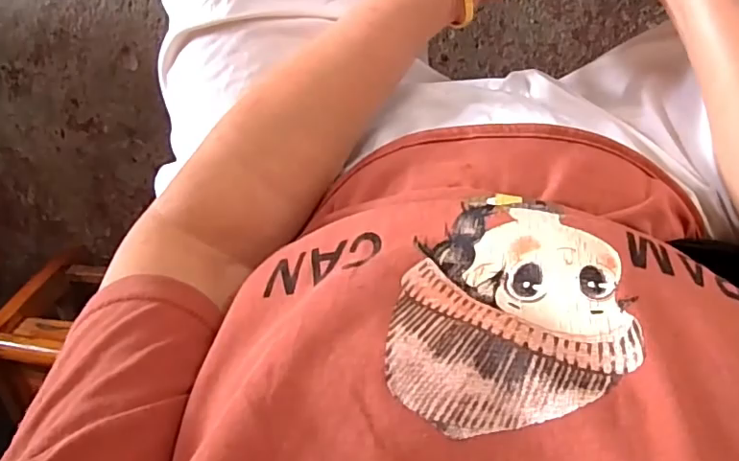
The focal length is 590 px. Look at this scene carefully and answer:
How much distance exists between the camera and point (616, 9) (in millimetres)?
708

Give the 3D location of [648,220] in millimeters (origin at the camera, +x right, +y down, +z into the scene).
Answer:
(151, -5, 296)

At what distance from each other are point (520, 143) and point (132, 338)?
0.222 m

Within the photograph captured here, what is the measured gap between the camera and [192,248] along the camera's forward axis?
0.982ft

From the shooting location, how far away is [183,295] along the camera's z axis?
0.893 ft

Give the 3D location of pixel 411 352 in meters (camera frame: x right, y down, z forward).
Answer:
(0.013, 0.041, 0.196)

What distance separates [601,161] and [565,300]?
0.133m

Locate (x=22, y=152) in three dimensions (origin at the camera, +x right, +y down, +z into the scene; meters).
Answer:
(-0.673, -0.135, 0.982)

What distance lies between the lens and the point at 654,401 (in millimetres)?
168

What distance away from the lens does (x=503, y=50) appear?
772 millimetres

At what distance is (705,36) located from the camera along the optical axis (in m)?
0.310

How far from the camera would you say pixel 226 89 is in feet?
1.337

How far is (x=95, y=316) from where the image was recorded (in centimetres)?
26.1

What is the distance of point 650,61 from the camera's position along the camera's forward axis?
0.388 m
